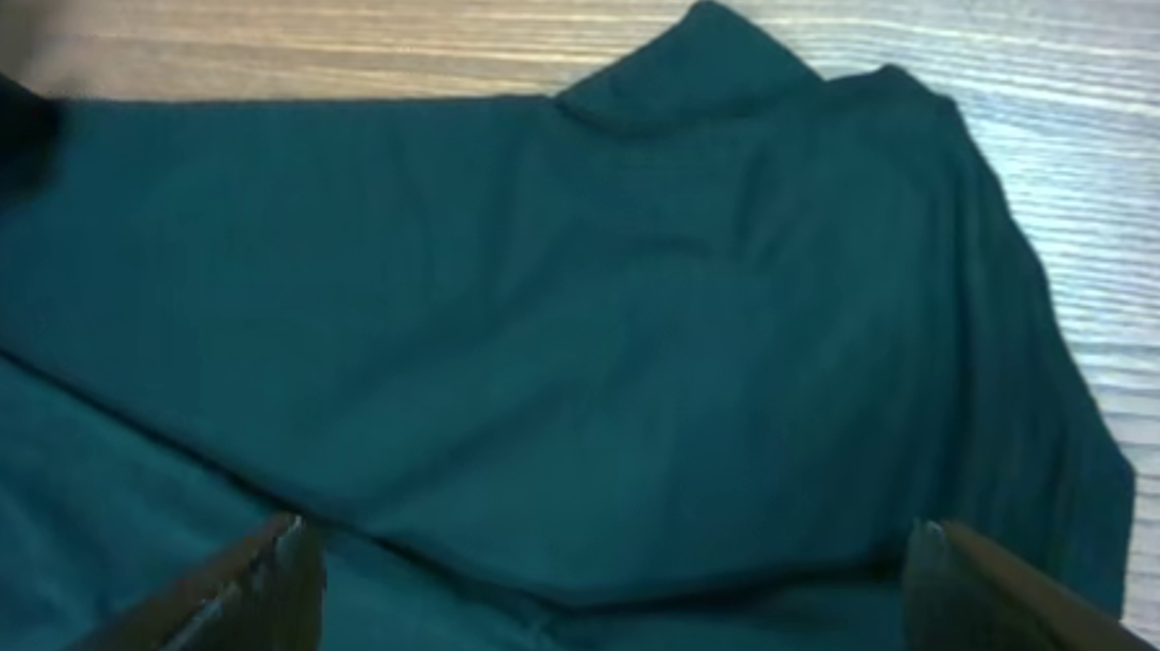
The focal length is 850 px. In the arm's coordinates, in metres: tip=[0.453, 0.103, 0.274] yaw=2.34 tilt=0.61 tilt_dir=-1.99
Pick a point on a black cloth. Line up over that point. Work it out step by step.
Black cloth: pixel (613, 335)
Where the gripper would land: (775, 418)
Gap right in the picture ≈ -0.071 m
Gap up in the picture ≈ 0.034 m
Picture right, in the arm's axes = (cos(yaw), sin(yaw)) = (cos(2.34), sin(2.34)) = (-0.696, 0.718)
Picture up, in the arm's axes = (-sin(yaw), cos(yaw)) = (-0.718, -0.696)
Move = gap right × picture right + gap up × picture up = -0.071 × (-0.696, 0.718) + 0.034 × (-0.718, -0.696) = (0.025, -0.075) m
Goal = tip + move = (0.453, 0.103) + (0.025, -0.075) = (0.478, 0.028) m
Length of the move = √(0.025² + (-0.075)²) = 0.079 m
Lined up already (within 0.02 m)? 0.079 ≥ 0.02, so no
